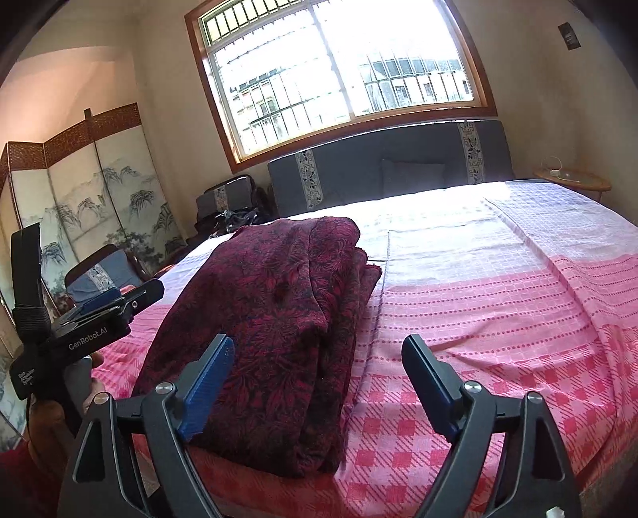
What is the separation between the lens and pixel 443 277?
0.285 m

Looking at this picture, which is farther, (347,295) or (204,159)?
(204,159)

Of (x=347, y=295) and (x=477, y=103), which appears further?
(x=477, y=103)

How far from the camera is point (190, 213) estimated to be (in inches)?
76.83

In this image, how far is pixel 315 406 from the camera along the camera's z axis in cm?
15.0

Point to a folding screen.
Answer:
[79, 207]

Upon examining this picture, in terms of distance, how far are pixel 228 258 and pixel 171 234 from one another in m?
2.089

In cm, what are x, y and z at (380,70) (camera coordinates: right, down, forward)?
(44.5, -143.8, 128.2)

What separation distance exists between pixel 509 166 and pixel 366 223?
3.984ft

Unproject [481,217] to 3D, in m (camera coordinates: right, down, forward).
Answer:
(0.322, -0.106, 0.401)

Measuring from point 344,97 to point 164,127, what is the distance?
5.052 feet

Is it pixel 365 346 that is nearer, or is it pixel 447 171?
pixel 365 346

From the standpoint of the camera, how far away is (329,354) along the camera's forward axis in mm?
175

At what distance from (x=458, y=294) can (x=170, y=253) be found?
7.378 ft

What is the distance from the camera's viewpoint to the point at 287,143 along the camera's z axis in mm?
1573

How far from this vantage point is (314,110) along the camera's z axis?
5.228ft

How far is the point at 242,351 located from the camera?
0.173 meters

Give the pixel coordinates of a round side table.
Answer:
[574,183]

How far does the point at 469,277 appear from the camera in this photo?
0.267 metres
